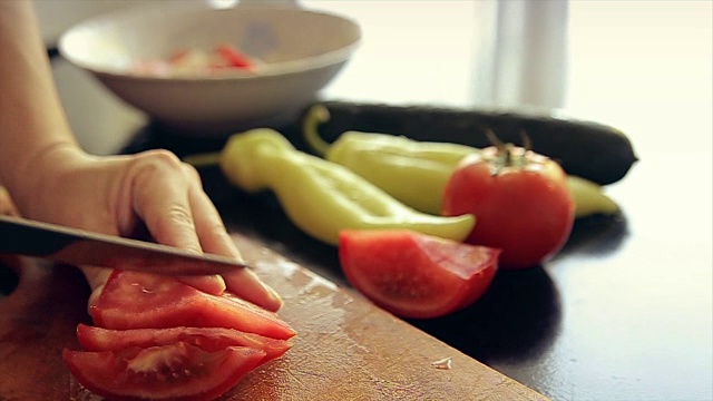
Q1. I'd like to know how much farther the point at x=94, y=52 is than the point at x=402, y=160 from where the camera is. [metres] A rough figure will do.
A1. roughly 0.15 m

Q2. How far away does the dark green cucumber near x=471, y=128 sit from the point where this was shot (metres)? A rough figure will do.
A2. roughly 0.84 m

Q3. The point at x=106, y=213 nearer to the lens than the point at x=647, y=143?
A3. yes

